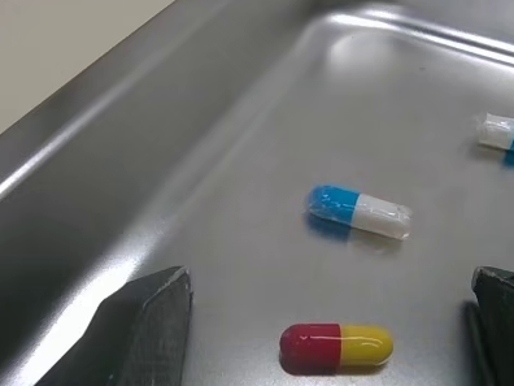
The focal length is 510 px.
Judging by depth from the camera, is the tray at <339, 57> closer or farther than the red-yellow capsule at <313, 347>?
farther
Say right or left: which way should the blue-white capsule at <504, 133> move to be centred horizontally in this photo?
left
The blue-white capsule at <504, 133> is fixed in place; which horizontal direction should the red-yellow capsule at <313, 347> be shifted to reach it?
right
